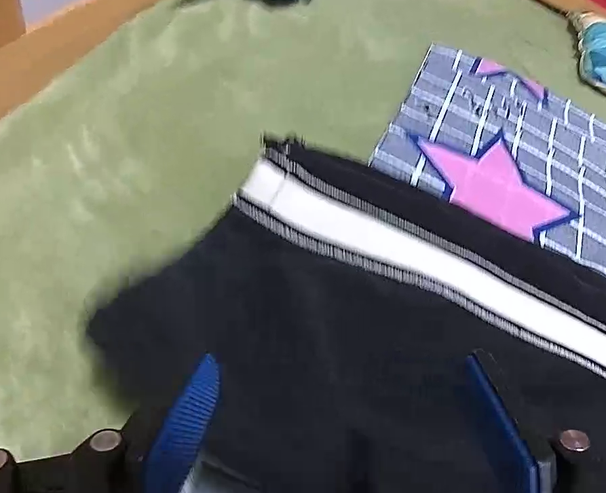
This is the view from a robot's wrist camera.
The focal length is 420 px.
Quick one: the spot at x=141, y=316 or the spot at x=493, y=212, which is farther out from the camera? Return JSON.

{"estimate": "spot at x=493, y=212"}

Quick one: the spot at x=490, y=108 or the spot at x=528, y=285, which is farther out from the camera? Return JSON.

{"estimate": "spot at x=490, y=108"}

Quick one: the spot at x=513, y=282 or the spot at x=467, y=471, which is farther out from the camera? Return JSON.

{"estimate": "spot at x=513, y=282"}

